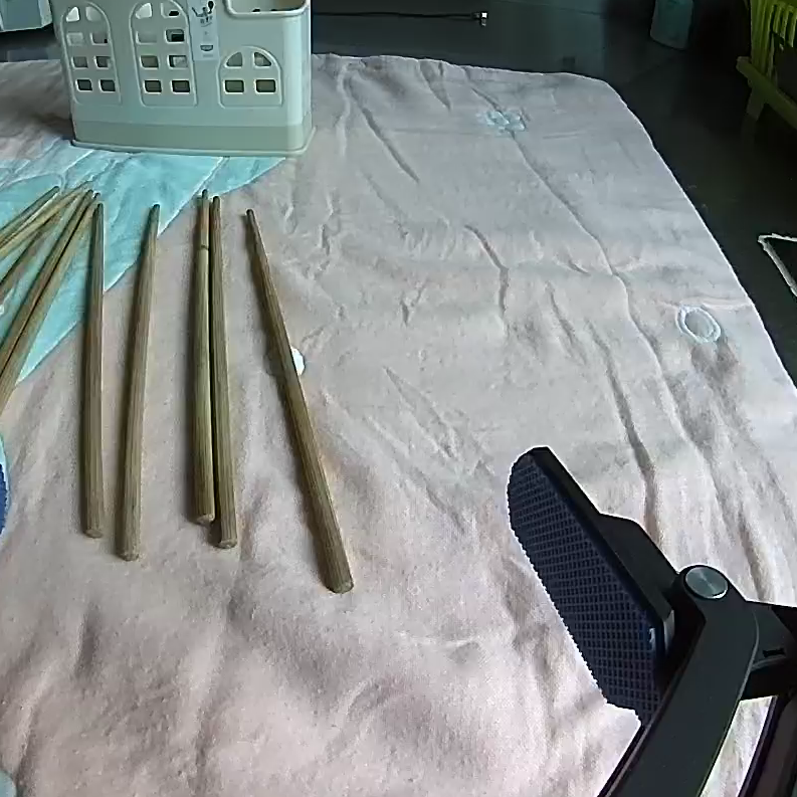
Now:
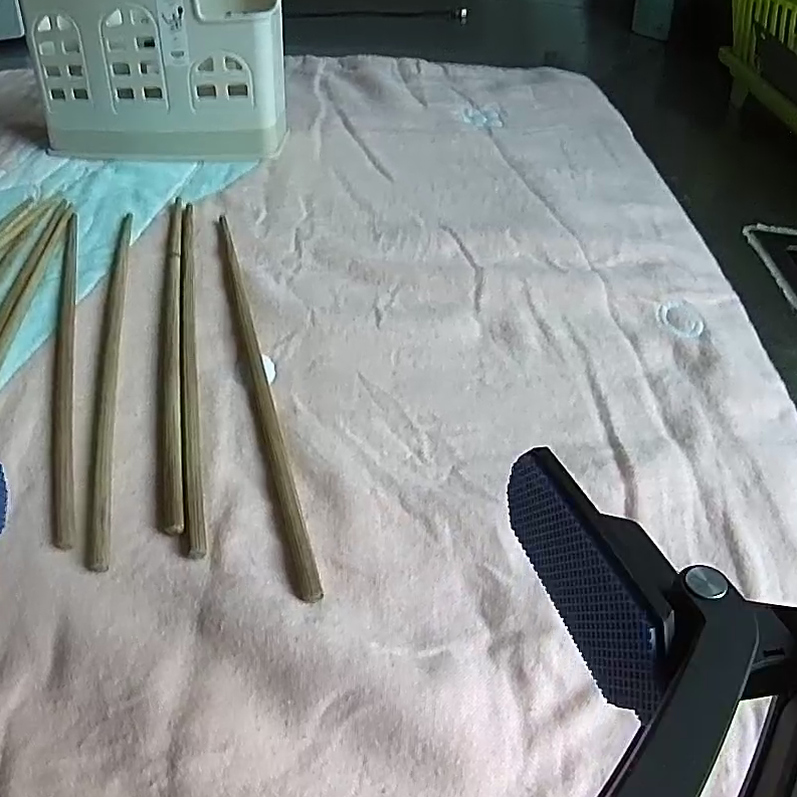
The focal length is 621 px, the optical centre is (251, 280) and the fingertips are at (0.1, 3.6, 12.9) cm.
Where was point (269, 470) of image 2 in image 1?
[299, 462]
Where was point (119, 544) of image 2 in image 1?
[149, 532]
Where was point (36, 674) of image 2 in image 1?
[64, 662]
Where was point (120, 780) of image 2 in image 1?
[148, 769]
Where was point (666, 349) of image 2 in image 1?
[685, 353]
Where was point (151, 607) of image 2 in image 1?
[181, 595]
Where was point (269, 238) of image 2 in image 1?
[297, 234]
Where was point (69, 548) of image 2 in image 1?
[99, 536]
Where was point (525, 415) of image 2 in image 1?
[548, 414]
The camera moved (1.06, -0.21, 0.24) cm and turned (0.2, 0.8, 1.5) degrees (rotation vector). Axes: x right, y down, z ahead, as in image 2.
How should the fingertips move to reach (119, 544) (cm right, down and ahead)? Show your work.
Same point in image 1: (149, 532)
Lens distortion: too large to triangulate
Depth ≈ 21.1 cm
Right of the camera ≈ -4.9 cm
Down from the camera ≈ 9.7 cm
From the fingertips = (right, down, depth) - fingertips = (-4.9, 9.7, 21.1) - (0.1, 3.6, 12.9) = (-5.0, 6.1, 8.2) cm
Between the fingers? no
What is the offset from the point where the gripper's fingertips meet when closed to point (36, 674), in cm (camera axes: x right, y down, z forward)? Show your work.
Same point in image 1: (64, 662)
Lens distortion: too large to triangulate
Depth ≈ 16.8 cm
Right of the camera ≈ -7.2 cm
Down from the camera ≈ 13.2 cm
From the fingertips = (right, down, depth) - fingertips = (-7.2, 13.2, 16.8) - (0.1, 3.6, 12.9) = (-7.3, 9.6, 3.9) cm
Between the fingers? no
